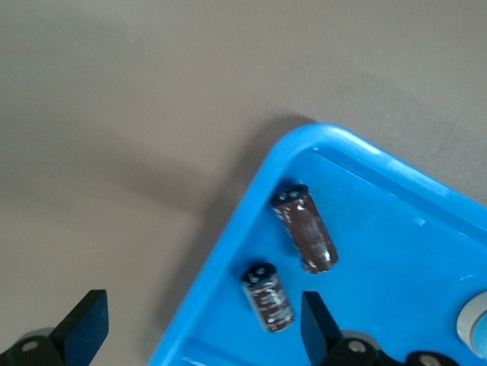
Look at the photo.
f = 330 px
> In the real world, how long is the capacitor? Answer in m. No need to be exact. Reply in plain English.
At full length, the capacitor measures close to 0.05 m.
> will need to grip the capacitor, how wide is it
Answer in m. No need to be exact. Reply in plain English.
The real-world width of the capacitor is close to 0.03 m.
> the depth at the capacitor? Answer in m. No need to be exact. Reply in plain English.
The camera is separated from the capacitor by 0.24 m.
